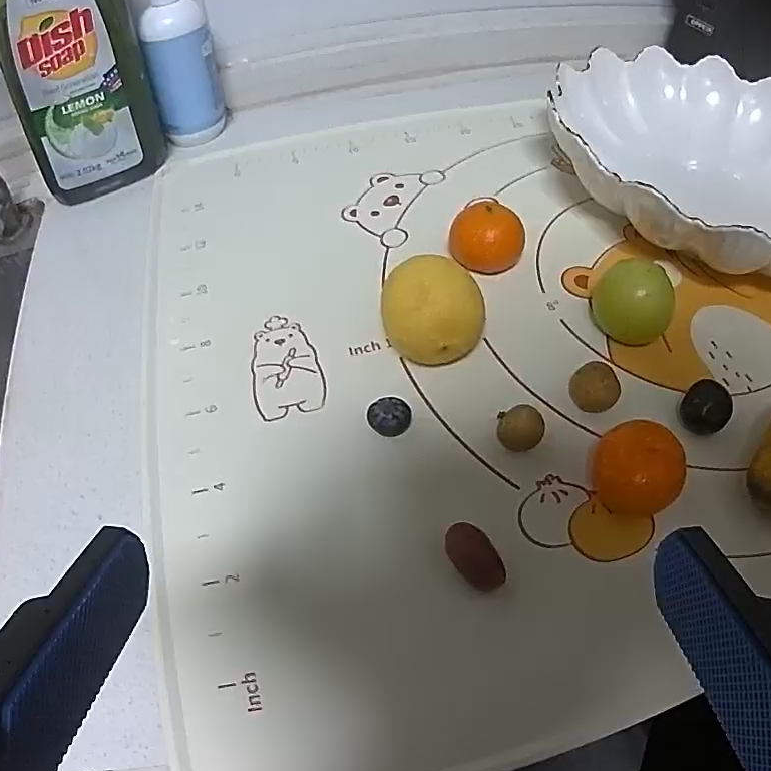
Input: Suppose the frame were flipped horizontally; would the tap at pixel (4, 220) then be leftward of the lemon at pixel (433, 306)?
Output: no
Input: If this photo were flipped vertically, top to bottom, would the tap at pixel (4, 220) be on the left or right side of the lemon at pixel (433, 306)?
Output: left
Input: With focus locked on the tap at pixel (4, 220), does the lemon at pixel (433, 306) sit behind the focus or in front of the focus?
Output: in front of the focus
